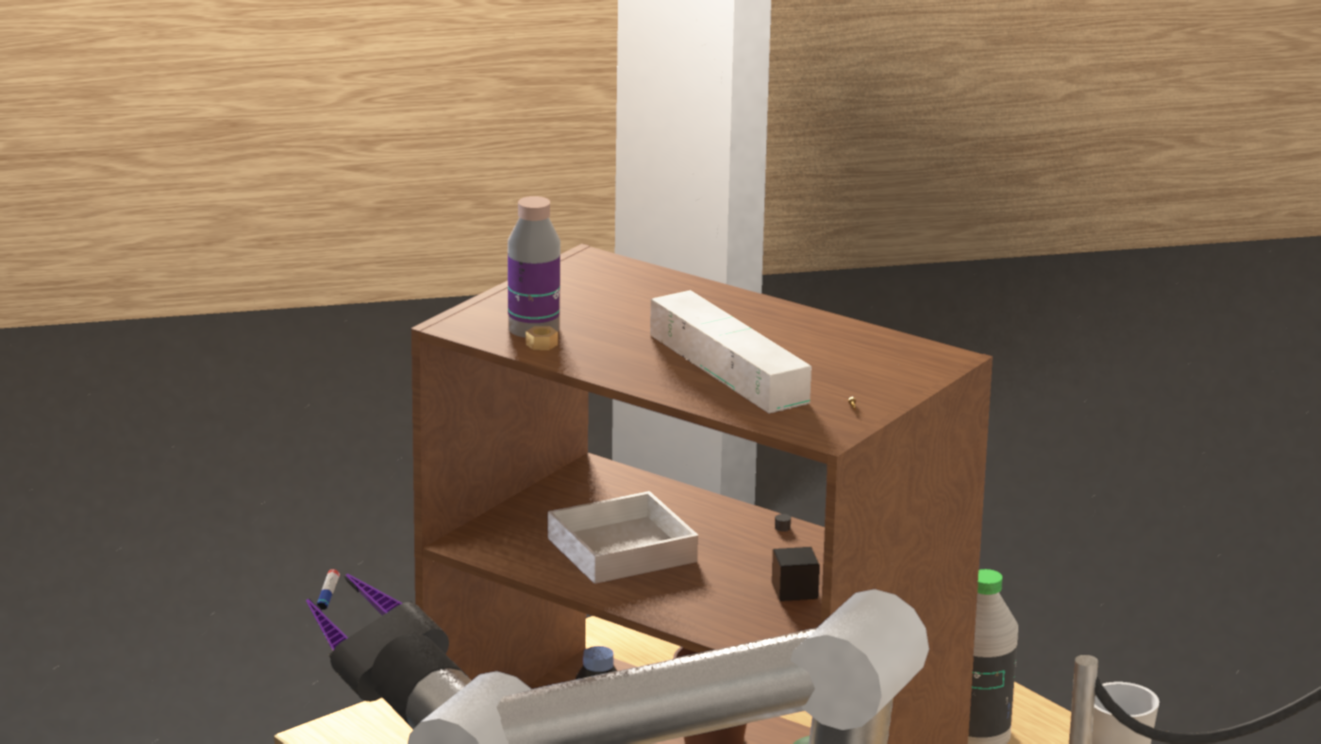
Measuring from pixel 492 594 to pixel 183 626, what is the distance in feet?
7.142

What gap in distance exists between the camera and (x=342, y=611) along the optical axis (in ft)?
17.821

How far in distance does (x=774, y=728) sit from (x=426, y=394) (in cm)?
52.6

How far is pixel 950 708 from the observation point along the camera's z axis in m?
3.161

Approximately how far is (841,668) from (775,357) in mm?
367

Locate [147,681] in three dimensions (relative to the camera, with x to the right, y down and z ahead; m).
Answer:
(-0.819, 0.494, 5.203)

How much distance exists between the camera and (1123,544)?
5712mm

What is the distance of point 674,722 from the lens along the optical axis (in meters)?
2.722

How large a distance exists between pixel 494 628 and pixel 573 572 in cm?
21.4

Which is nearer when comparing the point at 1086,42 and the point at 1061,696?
the point at 1061,696

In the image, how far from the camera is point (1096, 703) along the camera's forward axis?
3224 millimetres

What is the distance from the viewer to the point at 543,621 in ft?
11.115

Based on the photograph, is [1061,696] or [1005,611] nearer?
[1005,611]

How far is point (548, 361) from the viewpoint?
3.020 m

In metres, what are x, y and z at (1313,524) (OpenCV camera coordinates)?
(1.163, 0.271, 5.798)

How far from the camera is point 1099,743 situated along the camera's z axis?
319.8 cm

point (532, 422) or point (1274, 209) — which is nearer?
point (532, 422)
